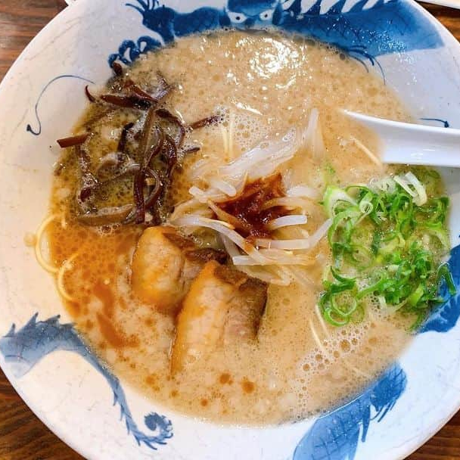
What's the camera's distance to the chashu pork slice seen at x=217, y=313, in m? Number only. 0.241
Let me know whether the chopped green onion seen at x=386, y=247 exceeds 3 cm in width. yes
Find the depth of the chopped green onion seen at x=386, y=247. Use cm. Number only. 25.3
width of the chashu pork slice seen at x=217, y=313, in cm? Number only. 3.2
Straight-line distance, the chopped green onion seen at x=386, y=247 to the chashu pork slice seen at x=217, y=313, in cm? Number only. 7.9
